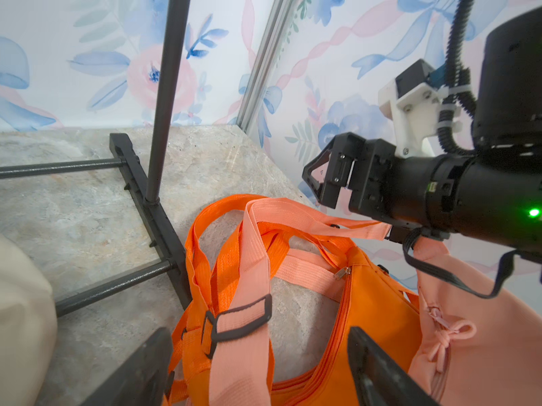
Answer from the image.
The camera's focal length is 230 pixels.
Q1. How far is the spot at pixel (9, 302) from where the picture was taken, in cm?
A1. 15.8 cm

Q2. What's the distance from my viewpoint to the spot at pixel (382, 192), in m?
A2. 0.215 m

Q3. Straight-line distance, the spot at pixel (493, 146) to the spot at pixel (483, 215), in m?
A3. 0.041 m

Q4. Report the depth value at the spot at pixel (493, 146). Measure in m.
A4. 0.151 m

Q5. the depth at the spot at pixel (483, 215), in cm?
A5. 15.2 cm

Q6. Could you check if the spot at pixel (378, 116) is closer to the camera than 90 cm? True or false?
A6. True

